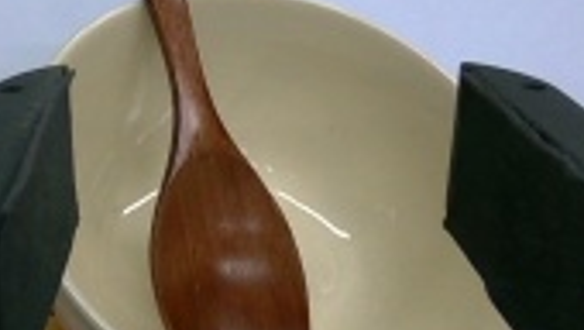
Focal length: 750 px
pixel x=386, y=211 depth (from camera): 22.3 centimeters
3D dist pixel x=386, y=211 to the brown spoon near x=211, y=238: 5.9 centimeters
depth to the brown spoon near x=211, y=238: 18.7 centimeters
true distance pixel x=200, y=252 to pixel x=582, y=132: 11.5 centimeters
